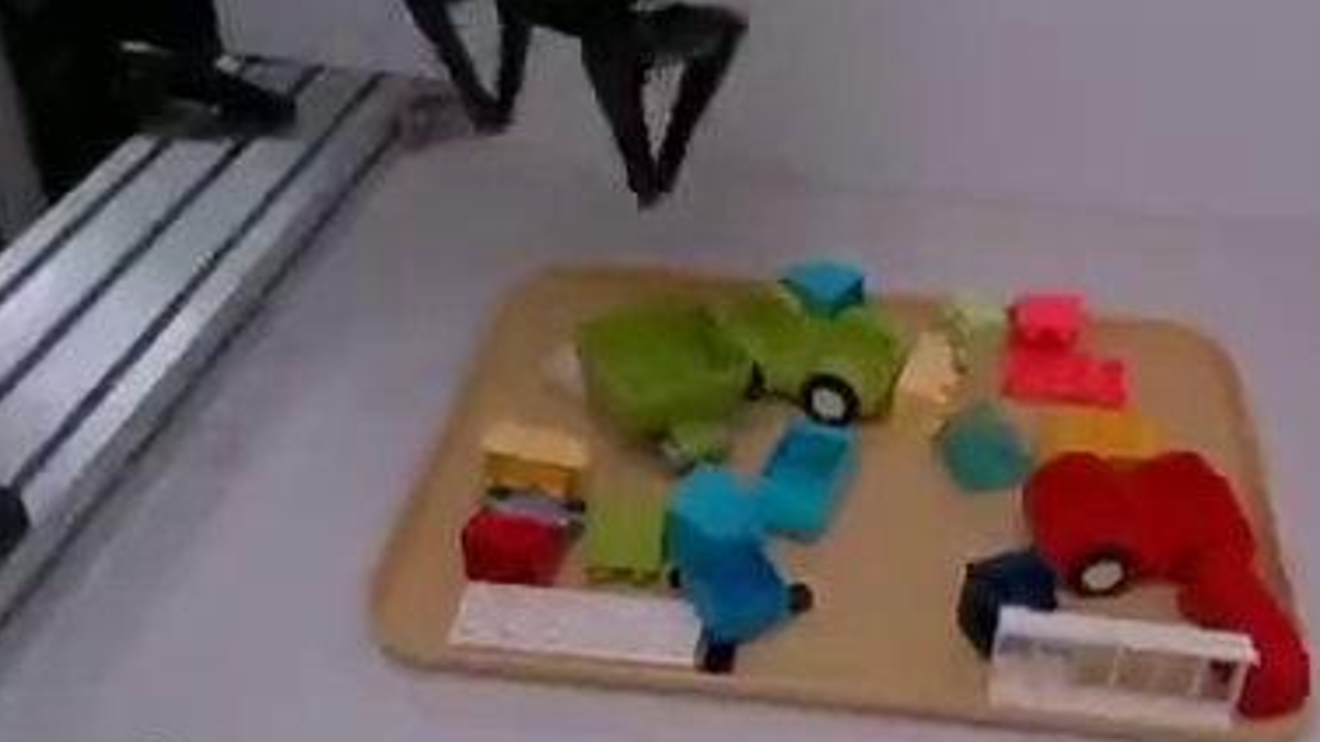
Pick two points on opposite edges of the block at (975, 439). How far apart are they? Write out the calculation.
Real size ≈ 4.2 cm
Opposite edges: (961, 410), (1000, 489)
Size in the image = √((1000 − 961)² + (489 − 410)²) = 88 px
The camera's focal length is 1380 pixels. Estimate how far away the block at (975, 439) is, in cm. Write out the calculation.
Distance = focal length × real size / size in the image = 1380 × 4.2 / 88 = 65.9 cm
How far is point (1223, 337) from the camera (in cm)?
75.0
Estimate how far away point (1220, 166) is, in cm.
82.5
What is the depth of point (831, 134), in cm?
83.9
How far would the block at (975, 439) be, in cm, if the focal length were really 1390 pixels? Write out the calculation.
Distance = focal length × real size / size in the image = 1390 × 4.2 / 88 = 66.3 cm
